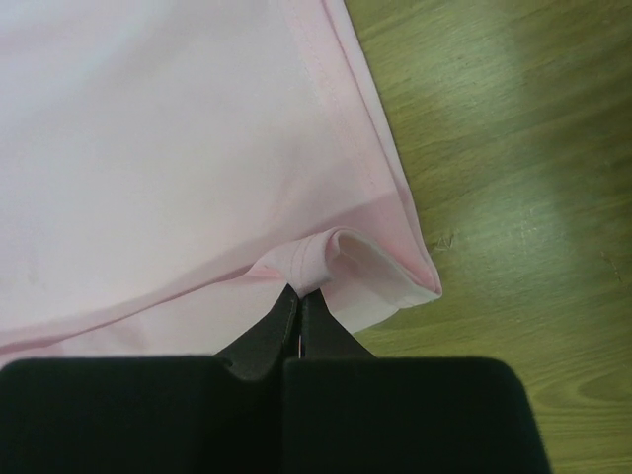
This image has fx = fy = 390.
how far apart the spot at pixel (156, 191) and the spot at pixel (274, 93)
(a) 2cm
(b) 4cm
(c) 1cm
(d) 8cm
=> (d) 8cm
How far off is the spot at pixel (113, 213) from the spot at pixel (91, 327)?
(a) 8cm
(b) 12cm
=> (a) 8cm
Tell me which of the spot at pixel (91, 327) and the spot at pixel (522, 217) is more distant from the lens.
(a) the spot at pixel (91, 327)
(b) the spot at pixel (522, 217)
=> (a) the spot at pixel (91, 327)
The spot at pixel (156, 191): less than 30cm from camera?
(a) Yes
(b) No
=> (a) Yes
The spot at pixel (274, 93) is how far from the camera?
(a) 39cm
(b) 27cm
(c) 18cm
(d) 12cm
=> (c) 18cm
How far apart, point to point, are the spot at pixel (217, 99) and the spot at pixel (522, 217)?
(a) 5cm
(b) 15cm
(c) 25cm
(d) 9cm
=> (b) 15cm
30cm: is the spot at pixel (217, 99) farther than that from the camera?
(a) No
(b) Yes
=> (a) No
